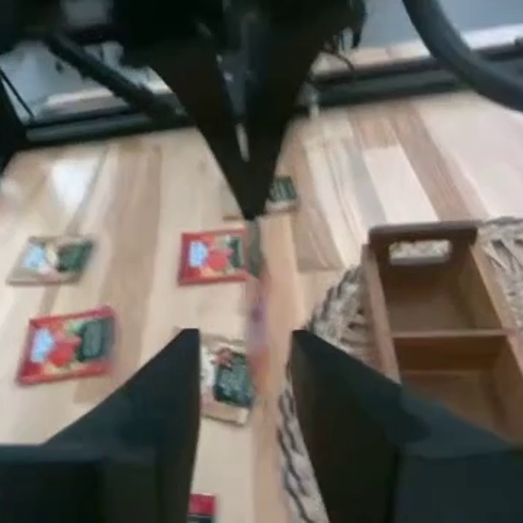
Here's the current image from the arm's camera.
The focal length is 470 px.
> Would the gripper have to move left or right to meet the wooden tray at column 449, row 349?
Looks like right.
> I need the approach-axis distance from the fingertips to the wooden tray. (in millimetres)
150 mm along the approach axis.
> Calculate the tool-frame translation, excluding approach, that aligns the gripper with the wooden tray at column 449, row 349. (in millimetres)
Shift 139 mm to the right and 91 mm down.
